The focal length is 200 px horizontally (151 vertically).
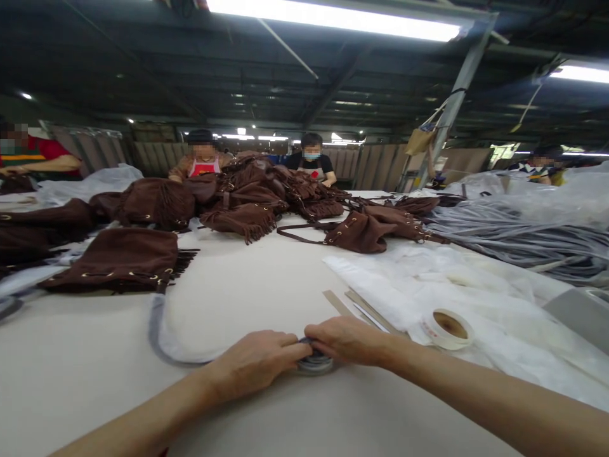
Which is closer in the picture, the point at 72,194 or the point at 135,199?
the point at 135,199

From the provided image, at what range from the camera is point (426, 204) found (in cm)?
104.4

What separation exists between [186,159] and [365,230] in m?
1.626

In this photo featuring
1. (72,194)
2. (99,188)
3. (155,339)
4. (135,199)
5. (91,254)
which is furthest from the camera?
(99,188)

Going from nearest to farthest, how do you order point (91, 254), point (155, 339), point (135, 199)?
point (155, 339)
point (91, 254)
point (135, 199)

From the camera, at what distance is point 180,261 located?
56.9 cm

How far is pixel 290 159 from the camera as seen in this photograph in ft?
5.854

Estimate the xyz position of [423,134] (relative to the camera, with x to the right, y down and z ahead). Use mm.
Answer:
(741, -780, 1266)

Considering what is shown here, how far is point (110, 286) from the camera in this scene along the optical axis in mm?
450

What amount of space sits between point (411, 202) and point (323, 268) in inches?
33.94

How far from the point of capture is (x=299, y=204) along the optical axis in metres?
0.967

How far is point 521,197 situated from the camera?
86.3 cm

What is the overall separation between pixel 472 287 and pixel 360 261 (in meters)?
0.254

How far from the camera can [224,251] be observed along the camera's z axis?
638 mm

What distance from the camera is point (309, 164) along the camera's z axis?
1.817m

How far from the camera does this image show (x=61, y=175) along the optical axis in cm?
146.3

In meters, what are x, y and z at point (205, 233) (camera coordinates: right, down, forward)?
(-0.377, 0.025, 0.748)

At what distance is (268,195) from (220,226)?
0.918 ft

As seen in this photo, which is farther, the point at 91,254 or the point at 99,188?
the point at 99,188

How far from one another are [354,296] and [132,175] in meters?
1.611

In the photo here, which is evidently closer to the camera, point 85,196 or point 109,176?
point 85,196

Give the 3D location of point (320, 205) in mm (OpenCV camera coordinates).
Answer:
(81, -151, 998)

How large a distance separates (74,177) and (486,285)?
260.6cm
